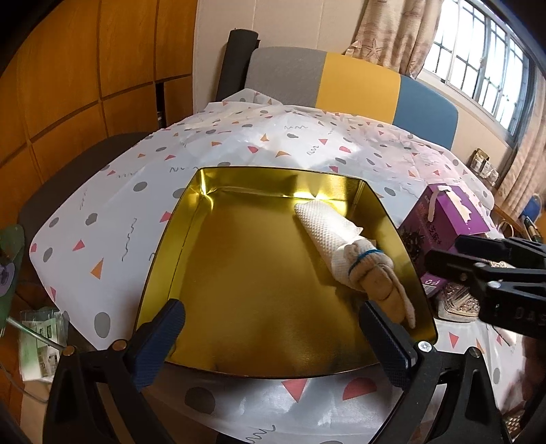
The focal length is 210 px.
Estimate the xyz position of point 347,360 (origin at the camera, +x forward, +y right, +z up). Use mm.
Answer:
(179, 78, -125)

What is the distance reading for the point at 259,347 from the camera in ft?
0.606

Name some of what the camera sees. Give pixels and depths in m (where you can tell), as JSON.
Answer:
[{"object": "gold metal tray", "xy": [246, 273], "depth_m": 0.243}, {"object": "folded white cloth", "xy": [324, 225], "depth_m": 0.263}, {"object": "purple tissue box", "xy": [444, 229], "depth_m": 0.179}, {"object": "blue band", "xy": [365, 254]}]

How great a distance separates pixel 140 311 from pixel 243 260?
0.140 meters

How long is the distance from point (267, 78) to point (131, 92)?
0.698m

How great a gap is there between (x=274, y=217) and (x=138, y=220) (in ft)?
0.722

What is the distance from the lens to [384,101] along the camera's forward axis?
0.727 meters

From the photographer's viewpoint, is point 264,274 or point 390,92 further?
point 390,92

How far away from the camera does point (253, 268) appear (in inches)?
9.76

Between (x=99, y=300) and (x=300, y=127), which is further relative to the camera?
(x=300, y=127)

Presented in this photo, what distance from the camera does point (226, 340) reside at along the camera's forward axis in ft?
0.609

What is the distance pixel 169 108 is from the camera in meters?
1.002

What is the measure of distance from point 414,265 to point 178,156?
491mm

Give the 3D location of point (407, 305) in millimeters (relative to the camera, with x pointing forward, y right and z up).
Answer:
(162, 130, -64)

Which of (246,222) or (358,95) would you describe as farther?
(358,95)

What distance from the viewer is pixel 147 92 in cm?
78.2

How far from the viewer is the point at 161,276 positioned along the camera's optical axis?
0.635ft

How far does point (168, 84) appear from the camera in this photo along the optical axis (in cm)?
89.2
